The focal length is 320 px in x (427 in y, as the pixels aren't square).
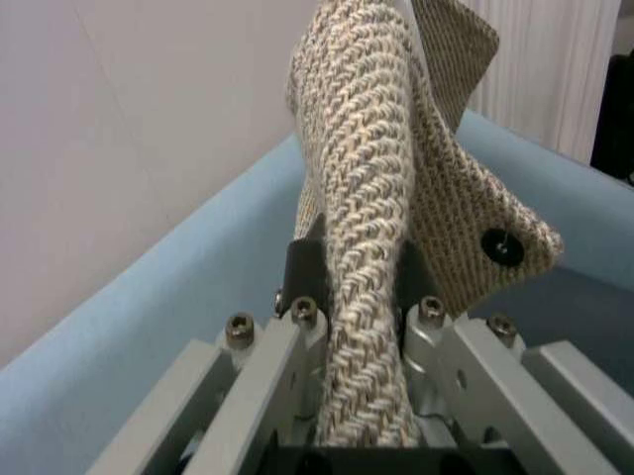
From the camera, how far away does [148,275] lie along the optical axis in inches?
22.44

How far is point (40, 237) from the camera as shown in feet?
1.768

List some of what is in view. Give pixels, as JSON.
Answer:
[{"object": "woven cloth", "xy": [371, 228]}]

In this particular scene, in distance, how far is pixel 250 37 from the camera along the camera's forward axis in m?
0.726

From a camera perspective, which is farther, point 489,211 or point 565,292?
point 565,292

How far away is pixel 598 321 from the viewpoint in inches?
22.89

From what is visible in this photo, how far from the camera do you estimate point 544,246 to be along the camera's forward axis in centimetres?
15.2

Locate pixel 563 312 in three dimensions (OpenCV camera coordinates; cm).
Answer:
(48.0, 10.4, 60.8)

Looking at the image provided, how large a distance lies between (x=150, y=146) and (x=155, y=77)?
10.0 cm

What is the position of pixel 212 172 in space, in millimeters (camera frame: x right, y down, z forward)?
(-229, -115, 729)

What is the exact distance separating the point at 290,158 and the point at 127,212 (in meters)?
0.346

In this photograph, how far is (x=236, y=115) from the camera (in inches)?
29.15

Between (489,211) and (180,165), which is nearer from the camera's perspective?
(489,211)

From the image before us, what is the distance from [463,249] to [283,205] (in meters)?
0.553

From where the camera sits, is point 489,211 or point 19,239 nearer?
point 489,211

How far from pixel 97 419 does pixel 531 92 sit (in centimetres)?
127.9

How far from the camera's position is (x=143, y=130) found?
61.6 centimetres

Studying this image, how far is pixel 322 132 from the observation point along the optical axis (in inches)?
4.94
